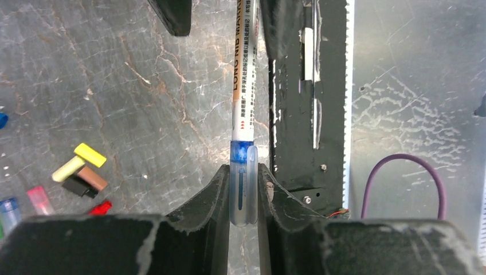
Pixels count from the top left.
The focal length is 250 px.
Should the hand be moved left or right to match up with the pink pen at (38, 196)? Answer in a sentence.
The side of the gripper that the pink pen at (38, 196) is on is the left.
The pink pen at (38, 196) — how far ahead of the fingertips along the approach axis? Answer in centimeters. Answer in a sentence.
The remaining forward travel before the fingers are even with the pink pen at (38, 196) is 3.6 cm.
